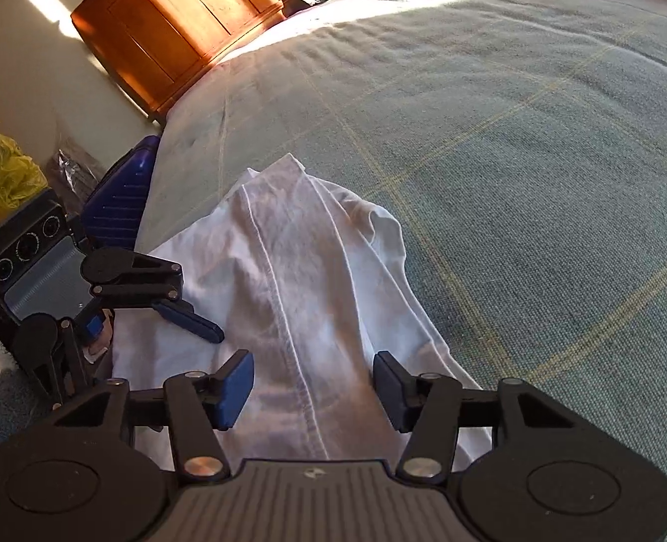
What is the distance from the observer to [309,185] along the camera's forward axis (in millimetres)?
275

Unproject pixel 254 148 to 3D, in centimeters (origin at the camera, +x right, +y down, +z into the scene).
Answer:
(-9.2, -14.5, 41.4)

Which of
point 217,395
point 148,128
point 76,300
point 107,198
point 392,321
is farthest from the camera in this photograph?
point 148,128

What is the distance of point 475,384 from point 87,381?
223mm

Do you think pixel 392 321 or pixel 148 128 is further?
pixel 148 128

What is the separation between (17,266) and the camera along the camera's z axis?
8.02 inches

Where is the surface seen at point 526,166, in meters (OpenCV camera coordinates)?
(0.115, -0.062, 0.193)

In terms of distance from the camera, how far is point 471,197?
0.202 metres

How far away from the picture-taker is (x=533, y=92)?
22.6 cm

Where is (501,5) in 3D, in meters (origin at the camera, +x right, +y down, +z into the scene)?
(0.219, -0.335, 0.344)

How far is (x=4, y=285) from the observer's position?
7.61 inches

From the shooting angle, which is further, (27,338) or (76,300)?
(76,300)

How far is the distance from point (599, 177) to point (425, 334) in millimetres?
131

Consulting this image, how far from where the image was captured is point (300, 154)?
34.3 cm

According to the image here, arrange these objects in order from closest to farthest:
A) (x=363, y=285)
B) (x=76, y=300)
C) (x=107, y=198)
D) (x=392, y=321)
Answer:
(x=392, y=321), (x=363, y=285), (x=76, y=300), (x=107, y=198)

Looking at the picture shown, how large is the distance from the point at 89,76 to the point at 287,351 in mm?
1429

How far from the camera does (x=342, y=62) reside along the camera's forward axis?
0.451 meters

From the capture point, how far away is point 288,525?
0.042m

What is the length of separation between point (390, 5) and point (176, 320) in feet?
2.044

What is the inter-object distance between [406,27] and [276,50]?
1.251ft

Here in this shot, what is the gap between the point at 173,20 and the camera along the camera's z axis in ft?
3.074

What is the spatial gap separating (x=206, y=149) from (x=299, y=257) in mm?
366

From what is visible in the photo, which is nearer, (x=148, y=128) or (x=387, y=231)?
(x=387, y=231)
